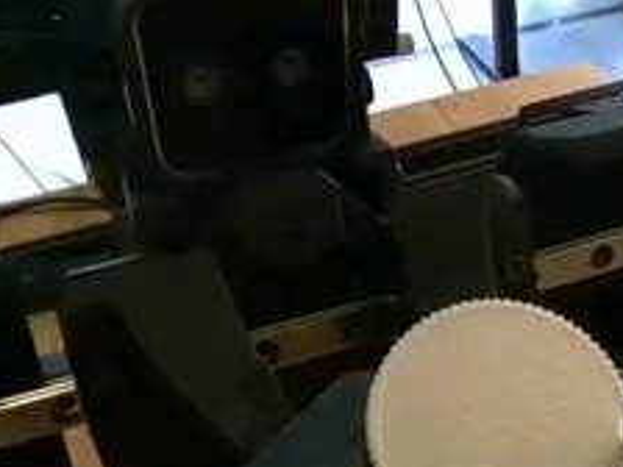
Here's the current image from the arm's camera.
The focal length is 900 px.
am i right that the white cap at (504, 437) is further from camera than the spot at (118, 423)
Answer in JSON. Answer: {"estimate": false}
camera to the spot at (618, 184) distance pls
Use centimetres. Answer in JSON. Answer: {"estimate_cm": 18.6}
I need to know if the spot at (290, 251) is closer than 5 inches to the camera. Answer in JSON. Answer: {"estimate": false}
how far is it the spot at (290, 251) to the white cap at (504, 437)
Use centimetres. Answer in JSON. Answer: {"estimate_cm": 10.4}
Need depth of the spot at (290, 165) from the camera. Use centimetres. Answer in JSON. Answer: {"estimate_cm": 18.0}
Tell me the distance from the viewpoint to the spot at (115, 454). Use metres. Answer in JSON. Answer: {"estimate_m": 0.168}
